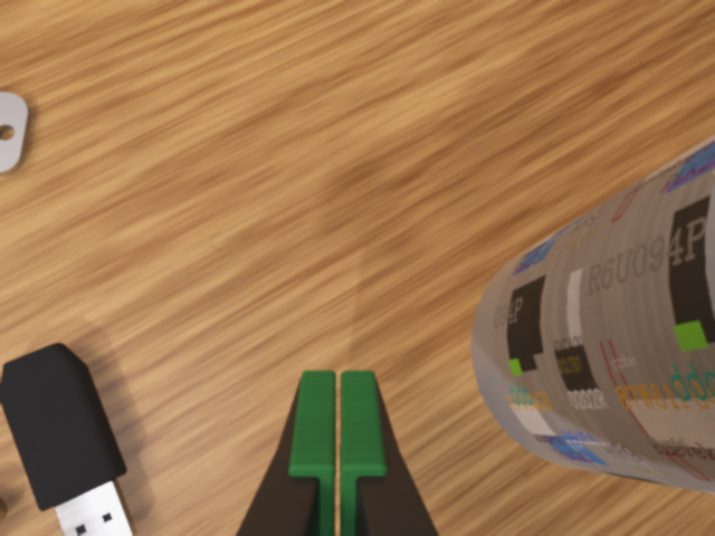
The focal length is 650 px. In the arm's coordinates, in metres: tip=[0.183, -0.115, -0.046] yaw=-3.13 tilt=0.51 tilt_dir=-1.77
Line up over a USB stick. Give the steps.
USB stick: at (66, 441)
Spot straight below the gripper: (321, 431)
Error right in the picture ≈ -0.052 m
Error up in the picture ≈ -0.001 m
Picture right, in the arm's axes = (cos(yaw), sin(yaw)) = (cos(-3.13), sin(-3.13)) = (-1.000, -0.012)
Picture up, in the arm's axes = (-sin(yaw), cos(yaw)) = (0.012, -1.000)
Move = error right × picture right + error up × picture up = -0.052 × (-1.000, -0.012) + (-0.001) × (0.012, -1.000) = (0.052, 0.002) m
Target = tip + move = (0.183, -0.115) + (0.052, 0.002) = (0.235, -0.113) m
Distance to move = √(0.052² + 0.002²) = 0.052 m
Lined up before moving (within 0.02 m)? 0.052 ≥ 0.02, so no
